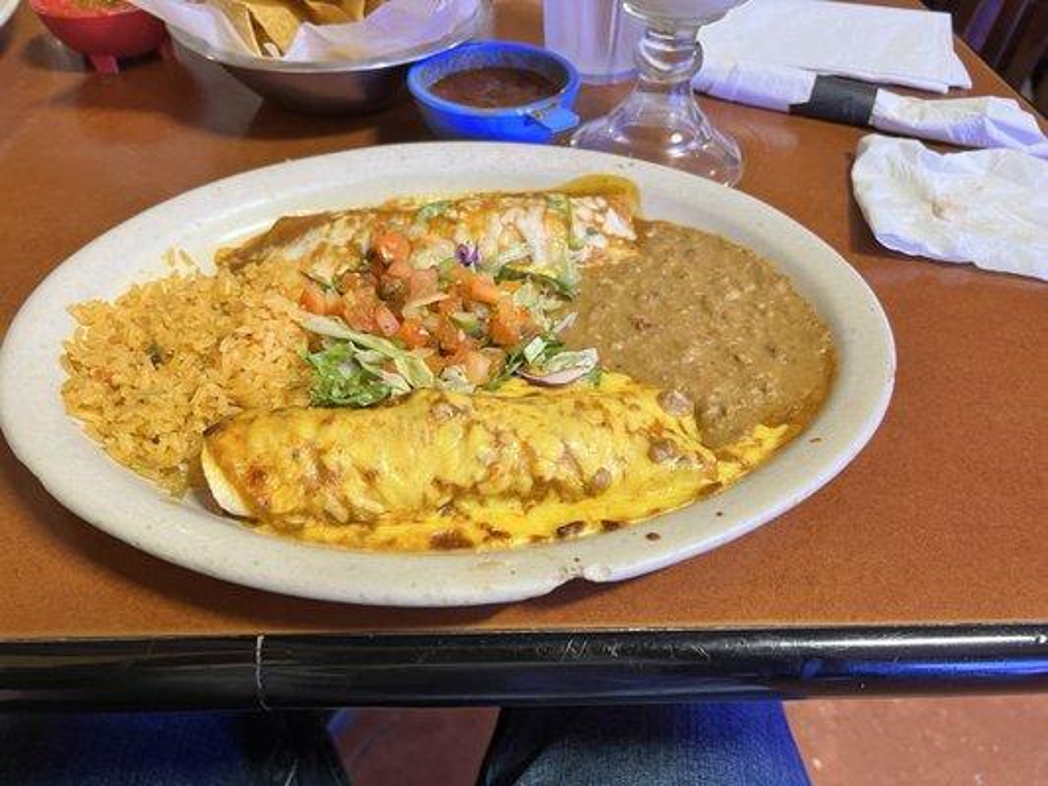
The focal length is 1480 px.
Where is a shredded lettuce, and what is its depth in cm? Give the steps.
Pixel: (360, 366)
Endpoints: (307, 354), (435, 386)
Size in the image = sqrt((435 - 307)^2 + (386 - 354)^2) = 132 px
Real size ≈ 6.0 cm
Depth = focal length * real size / size in the image = 1480 * 6.0 / 132 = 67.3 cm
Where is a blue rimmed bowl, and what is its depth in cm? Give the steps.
Pixel: (502, 116)
Endpoints: (407, 87), (575, 99)
Size in the image = sqrt((575 - 407)^2 + (99 - 87)^2) = 168 px
Real size ≈ 9.1 cm
Depth = focal length * real size / size in the image = 1480 * 9.1 / 168 = 80.2 cm
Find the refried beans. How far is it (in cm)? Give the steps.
Pixel: (708, 331)
Endpoints: (586, 270), (826, 390)
Size in the image = sqrt((826 - 586)^2 + (390 - 270)^2) = 268 px
Real size ≈ 12.7 cm
Depth = focal length * real size / size in the image = 1480 * 12.7 / 268 = 70.1 cm
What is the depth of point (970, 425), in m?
0.664
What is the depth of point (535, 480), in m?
0.612
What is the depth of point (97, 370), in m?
0.654
